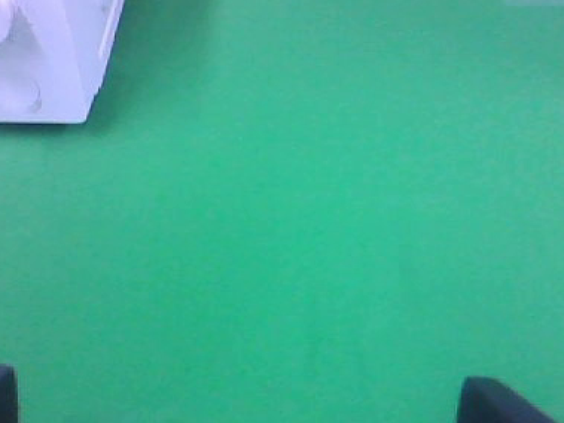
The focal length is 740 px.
Seen from the camera, the point at (x=423, y=154) lies at a depth of 52.2 centimetres.
Measured from the camera, the point at (x=487, y=164) is 51.6 centimetres away.
The camera is separated from the point at (x=432, y=265) by 45.7 centimetres.
The point at (x=487, y=164) and the point at (x=21, y=262) are 31.2 centimetres apart.
The scene depth at the point at (x=215, y=371) is 40.5 centimetres.
Of the two, the point at (x=21, y=262) and the point at (x=409, y=158), the farther is the point at (x=409, y=158).
As far as I can tell, the point at (x=146, y=312) is 42.9 centimetres from the camera.
